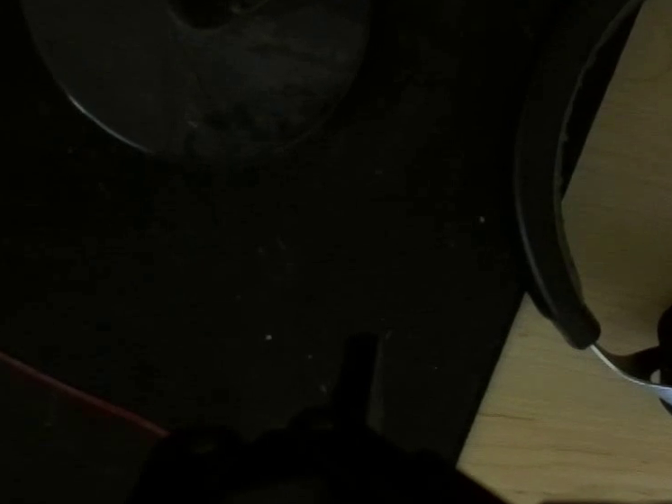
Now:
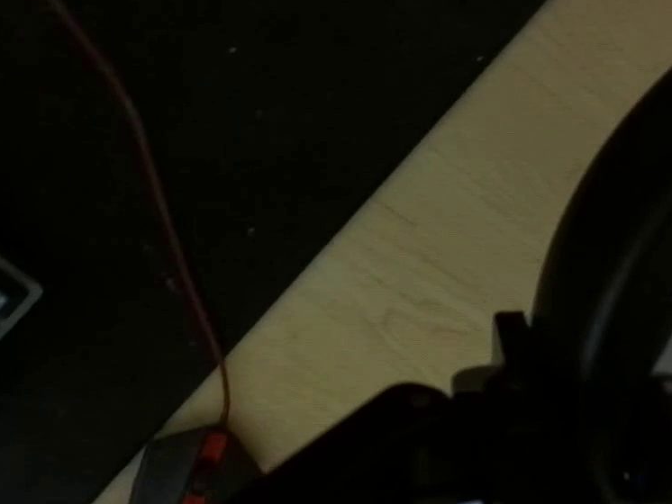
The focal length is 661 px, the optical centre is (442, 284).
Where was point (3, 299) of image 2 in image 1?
out of view
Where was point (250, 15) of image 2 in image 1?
[276, 294]
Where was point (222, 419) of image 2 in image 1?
out of view
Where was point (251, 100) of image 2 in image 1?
[312, 377]
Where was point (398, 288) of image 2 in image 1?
[543, 489]
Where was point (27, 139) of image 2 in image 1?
out of view
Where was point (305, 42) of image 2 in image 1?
[345, 293]
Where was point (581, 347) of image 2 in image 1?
moved
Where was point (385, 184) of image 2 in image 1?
[489, 394]
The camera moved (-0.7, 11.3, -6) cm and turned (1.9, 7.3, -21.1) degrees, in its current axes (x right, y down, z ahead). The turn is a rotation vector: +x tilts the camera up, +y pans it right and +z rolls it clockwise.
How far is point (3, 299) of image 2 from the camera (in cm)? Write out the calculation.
Match in image 1: out of view, so can't triangulate
Depth by eye ≈ 31.4 cm
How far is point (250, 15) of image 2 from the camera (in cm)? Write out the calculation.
Match in image 1: (276, 294)
Lens distortion: small
With the camera's turn undone = (276, 294) rotated by (-1.9, -7.3, 21.1) degrees = (189, 238)
Parallax in y = 238 - 15 = 223 px
Pixels from centre = 238 - 284 = -46 px
Depth = (focal length · move down - pixels from centre · move ahead) / parallax = (661 · 11.3 - (-46) · (-6)) / 223 = (7469.3 - 276) / 223 = 7193.3 / 223 = 32.3 cm
